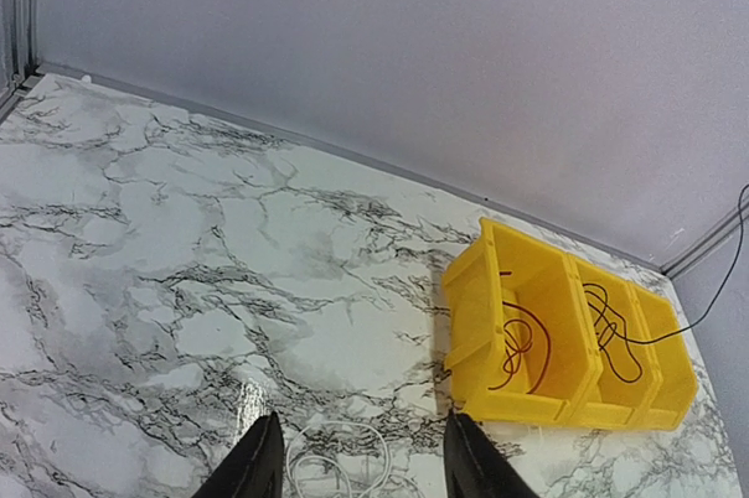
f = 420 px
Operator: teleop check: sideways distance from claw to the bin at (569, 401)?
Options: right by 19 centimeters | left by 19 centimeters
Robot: right by 19 centimeters
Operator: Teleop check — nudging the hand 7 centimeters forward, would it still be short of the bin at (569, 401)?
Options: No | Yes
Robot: Yes
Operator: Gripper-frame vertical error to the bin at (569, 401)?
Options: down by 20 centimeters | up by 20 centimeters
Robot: down by 20 centimeters
